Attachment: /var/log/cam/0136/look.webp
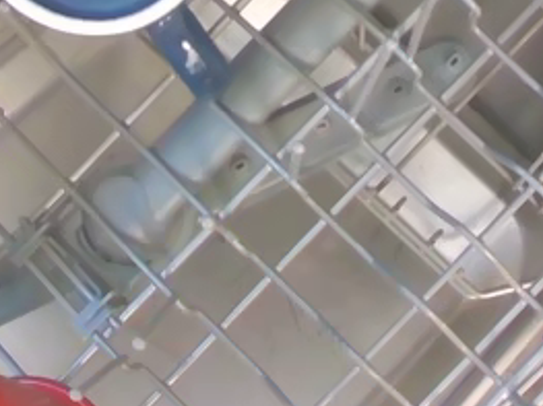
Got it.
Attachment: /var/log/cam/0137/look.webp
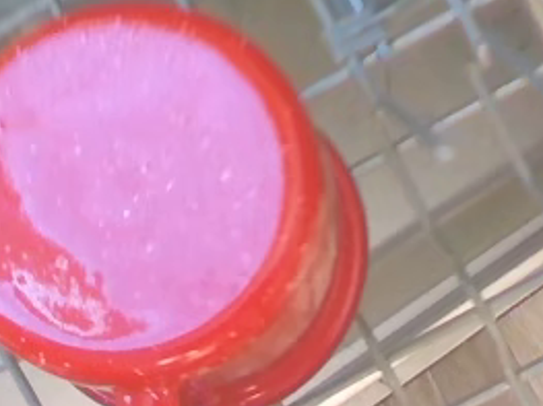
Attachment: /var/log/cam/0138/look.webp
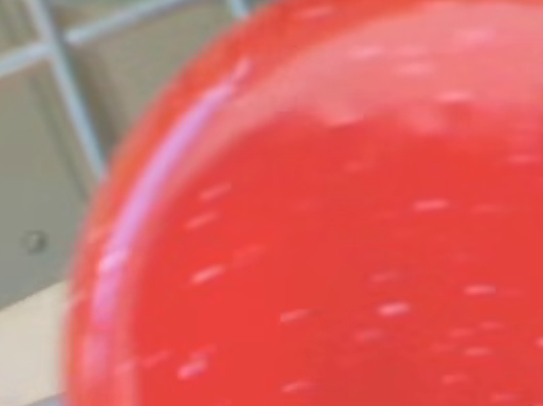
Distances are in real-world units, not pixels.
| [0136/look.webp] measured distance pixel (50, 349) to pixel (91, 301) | 11.4 inches |
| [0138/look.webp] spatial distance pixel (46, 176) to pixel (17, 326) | 2.3 inches |
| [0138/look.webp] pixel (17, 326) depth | 18.0 inches |
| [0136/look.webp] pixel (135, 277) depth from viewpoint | 19.6 inches |
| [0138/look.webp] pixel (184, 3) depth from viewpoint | 8.6 inches |
